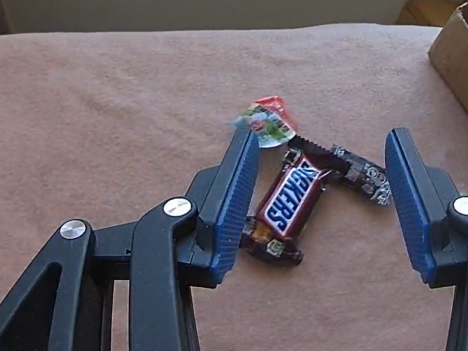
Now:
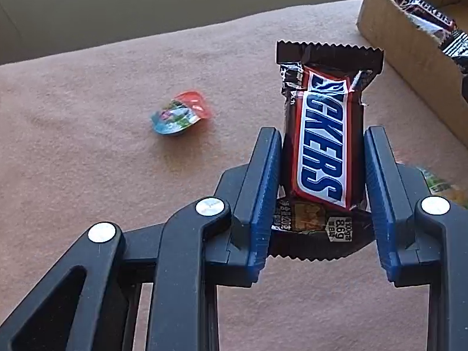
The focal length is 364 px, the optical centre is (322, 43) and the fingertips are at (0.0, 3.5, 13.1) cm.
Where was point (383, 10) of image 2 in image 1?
[464, 46]
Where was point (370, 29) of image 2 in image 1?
[443, 61]
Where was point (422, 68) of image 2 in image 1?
out of view
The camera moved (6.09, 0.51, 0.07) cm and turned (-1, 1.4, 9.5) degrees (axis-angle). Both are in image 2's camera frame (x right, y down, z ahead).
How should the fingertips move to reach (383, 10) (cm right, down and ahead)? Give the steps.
In image 1: (464, 46)
Lens distortion: too large to triangulate
Depth by eye ≈ 29.2 cm
Right of the camera = (x − centre x) × depth / focal length = (383 − 322) × 29.2 / 364 = 4.9 cm
Down from the camera = (y − centre y) × depth / focal length = (10 − 43) × 29.2 / 364 = -2.6 cm
From the fingertips = (right, down, depth) − fingertips = (4.9, -2.6, 29.2) − (0.0, 3.5, 13.1) = (4.9, -6.1, 16.1) cm
Is that point where the fingertips would close? no
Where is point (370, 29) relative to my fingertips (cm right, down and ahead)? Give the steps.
In image 1: (443, 61)
Lens distortion: too large to triangulate
Depth by eye ≈ 32.5 cm
Right of the camera = (x − centre x) × depth / focal length = (370 − 322) × 32.5 / 364 = 4.3 cm
Down from the camera = (y − centre y) × depth / focal length = (29 − 43) × 32.5 / 364 = -1.2 cm
From the fingertips = (right, down, depth) − fingertips = (4.3, -1.2, 32.5) − (0.0, 3.5, 13.1) = (4.3, -4.7, 19.4) cm
Is that point where the fingertips would close? no
